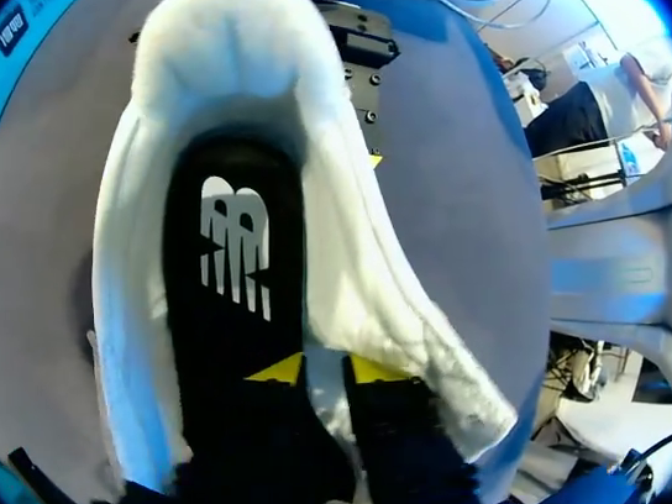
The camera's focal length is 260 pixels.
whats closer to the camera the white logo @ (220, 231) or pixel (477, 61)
the white logo @ (220, 231)
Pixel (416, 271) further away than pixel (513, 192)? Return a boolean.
false
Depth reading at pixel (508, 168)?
approx. 9.1 inches
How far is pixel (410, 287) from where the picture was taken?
approx. 3.2 inches
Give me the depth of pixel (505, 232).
approx. 8.5 inches
